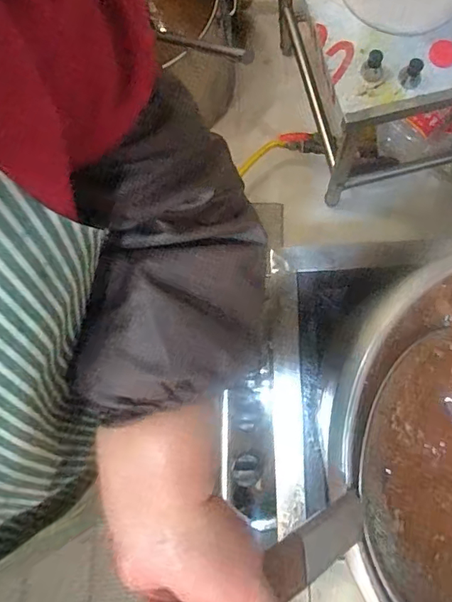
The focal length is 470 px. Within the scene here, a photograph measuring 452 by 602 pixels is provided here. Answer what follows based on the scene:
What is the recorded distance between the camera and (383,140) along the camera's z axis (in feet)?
4.21

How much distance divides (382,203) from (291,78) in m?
0.49

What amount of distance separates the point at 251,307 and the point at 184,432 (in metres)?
0.08

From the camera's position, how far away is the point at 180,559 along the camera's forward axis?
30.8 cm

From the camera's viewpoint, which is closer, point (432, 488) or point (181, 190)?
point (181, 190)

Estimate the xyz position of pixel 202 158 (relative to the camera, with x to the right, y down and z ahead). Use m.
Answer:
(-0.014, -0.092, 0.297)

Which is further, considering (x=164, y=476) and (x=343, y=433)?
(x=343, y=433)

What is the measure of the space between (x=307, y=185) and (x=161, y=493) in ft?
3.97

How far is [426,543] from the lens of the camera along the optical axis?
1.760 feet

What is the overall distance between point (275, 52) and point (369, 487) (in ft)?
4.11

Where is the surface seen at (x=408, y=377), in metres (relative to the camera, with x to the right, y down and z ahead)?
(0.209, 0.082, 0.545)

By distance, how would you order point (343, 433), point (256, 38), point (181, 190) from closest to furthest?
point (181, 190), point (343, 433), point (256, 38)

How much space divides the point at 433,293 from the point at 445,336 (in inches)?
1.98

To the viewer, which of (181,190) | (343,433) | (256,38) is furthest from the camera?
(256,38)

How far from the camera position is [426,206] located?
1.32 m

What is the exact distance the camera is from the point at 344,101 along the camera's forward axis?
0.63 metres

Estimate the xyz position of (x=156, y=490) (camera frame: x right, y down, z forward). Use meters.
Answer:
(-0.033, 0.098, 0.307)

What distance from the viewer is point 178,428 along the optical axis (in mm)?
310

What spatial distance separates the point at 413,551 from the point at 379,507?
55 millimetres

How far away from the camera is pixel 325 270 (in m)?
0.96

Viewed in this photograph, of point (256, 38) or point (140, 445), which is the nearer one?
point (140, 445)

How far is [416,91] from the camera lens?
23.85 inches

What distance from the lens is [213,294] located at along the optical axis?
0.32 metres
